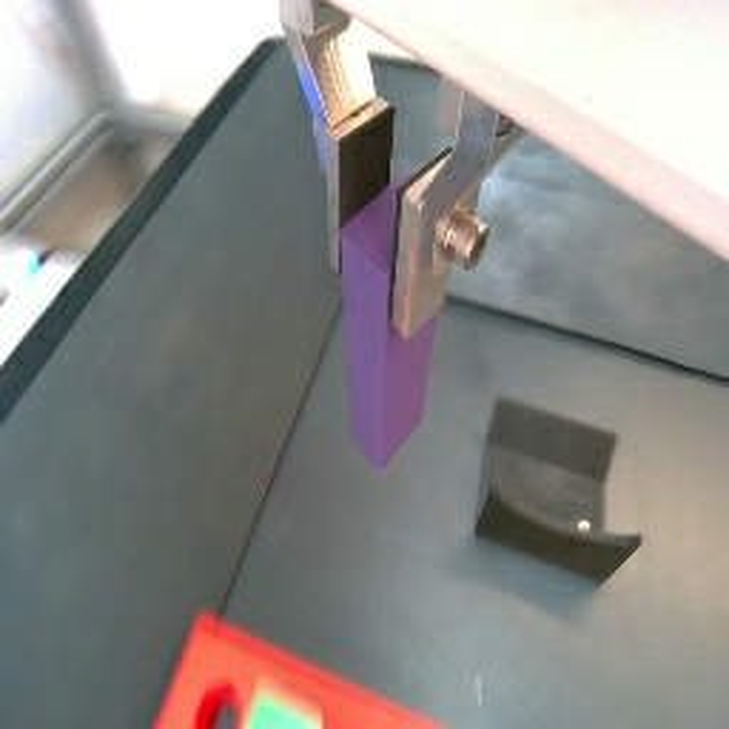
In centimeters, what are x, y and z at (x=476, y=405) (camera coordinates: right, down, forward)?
(13.7, 3.2, 50.6)

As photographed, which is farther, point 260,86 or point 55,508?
point 260,86

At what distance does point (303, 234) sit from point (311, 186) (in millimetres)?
58

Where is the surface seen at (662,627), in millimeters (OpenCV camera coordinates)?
(272, 173, 392)

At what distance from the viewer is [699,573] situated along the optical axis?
0.413 metres

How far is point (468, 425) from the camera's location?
0.494m

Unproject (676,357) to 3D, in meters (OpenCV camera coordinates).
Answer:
(0.377, -0.009, 0.519)

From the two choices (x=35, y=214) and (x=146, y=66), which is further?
(x=146, y=66)

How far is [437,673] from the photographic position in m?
0.380

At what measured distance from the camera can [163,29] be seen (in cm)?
81.6

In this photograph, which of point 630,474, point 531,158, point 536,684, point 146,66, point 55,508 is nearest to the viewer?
point 55,508

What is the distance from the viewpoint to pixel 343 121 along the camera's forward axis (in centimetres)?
13.2

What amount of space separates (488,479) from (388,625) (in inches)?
5.85

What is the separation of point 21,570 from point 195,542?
126 millimetres

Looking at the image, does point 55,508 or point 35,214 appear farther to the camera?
point 35,214

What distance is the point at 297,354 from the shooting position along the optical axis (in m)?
0.511

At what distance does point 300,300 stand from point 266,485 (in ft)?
0.549

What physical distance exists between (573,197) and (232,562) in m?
0.484

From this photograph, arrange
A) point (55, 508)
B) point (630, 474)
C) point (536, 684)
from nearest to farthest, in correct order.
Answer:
point (55, 508) < point (536, 684) < point (630, 474)

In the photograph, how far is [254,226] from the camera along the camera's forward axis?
49.5 centimetres

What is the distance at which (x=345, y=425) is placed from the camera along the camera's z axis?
49.7 centimetres

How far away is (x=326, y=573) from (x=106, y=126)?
0.800 metres

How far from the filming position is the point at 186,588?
38.3cm
